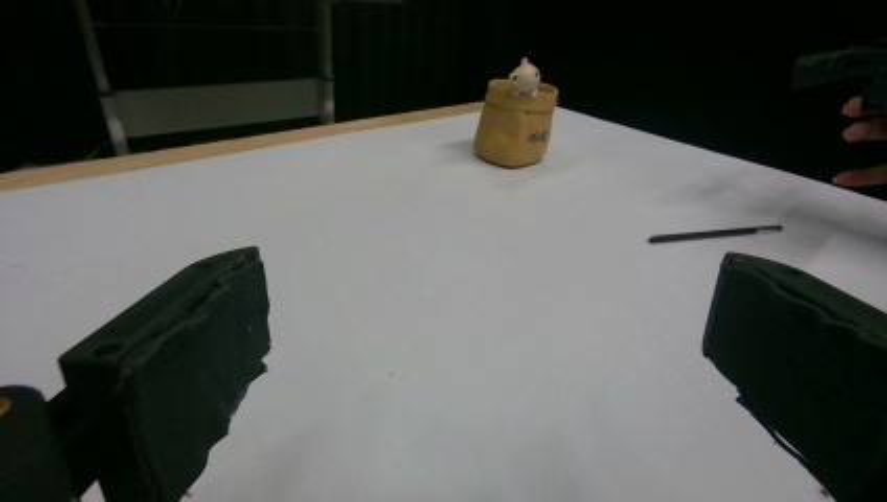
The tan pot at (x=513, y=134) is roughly 73 millimeters across.
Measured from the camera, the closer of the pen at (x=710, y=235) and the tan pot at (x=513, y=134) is the pen.
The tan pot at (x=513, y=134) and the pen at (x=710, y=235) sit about 204 millimeters from each other.
